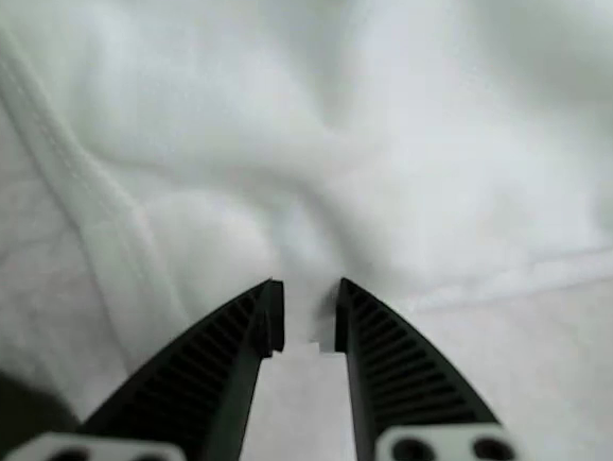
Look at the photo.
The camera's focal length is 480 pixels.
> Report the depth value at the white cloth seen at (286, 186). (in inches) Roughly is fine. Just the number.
5
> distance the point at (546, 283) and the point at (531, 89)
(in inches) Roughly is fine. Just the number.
2
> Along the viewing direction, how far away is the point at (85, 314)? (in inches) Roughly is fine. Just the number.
5
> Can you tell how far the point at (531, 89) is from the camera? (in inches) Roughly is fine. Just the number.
5
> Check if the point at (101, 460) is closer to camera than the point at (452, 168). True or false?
true
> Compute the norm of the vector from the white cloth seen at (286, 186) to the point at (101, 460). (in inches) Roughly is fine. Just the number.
3
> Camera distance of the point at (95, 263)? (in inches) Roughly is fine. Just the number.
5
